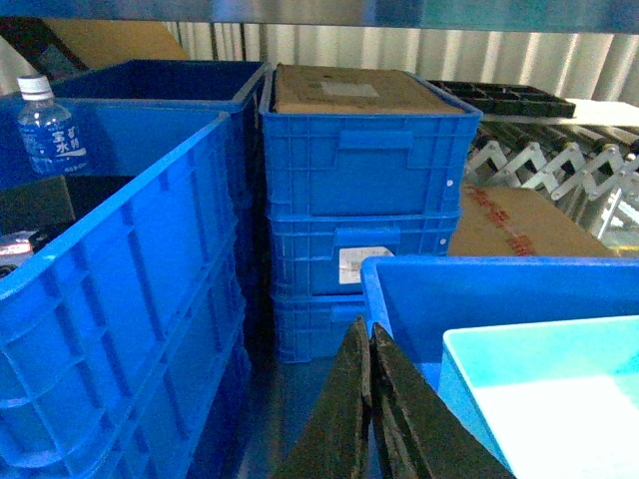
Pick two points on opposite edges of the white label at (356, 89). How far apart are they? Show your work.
Physical size ≈ 9.3 cm
Opposite edges: (322, 88), (375, 90)
Apparent size = √((375 - 322)² + (90 - 88)²) = 53 px
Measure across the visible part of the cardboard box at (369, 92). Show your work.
Physical size ≈ 27.8 cm
Opposite edges: (275, 88), (437, 95)
Apparent size = √((437 - 275)² + (95 - 88)²) = 162 px
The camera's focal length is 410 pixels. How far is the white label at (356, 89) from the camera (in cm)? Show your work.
Distance = focal length · physical size / apparent size = 410 · 9.3 / 53 = 71.9 cm
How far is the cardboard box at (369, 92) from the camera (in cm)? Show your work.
Distance = focal length · physical size / apparent size = 410 · 27.8 / 162 = 70.4 cm
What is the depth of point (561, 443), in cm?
46.0
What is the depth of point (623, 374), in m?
0.538
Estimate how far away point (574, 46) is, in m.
1.448
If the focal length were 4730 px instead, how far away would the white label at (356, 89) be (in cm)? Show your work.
Distance = focal length · physical size / apparent size = 4730 · 9.3 / 53 = 830.0 cm
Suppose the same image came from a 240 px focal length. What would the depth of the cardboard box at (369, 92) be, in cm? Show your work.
Distance = focal length · physical size / apparent size = 240 · 27.8 / 162 = 41.2 cm
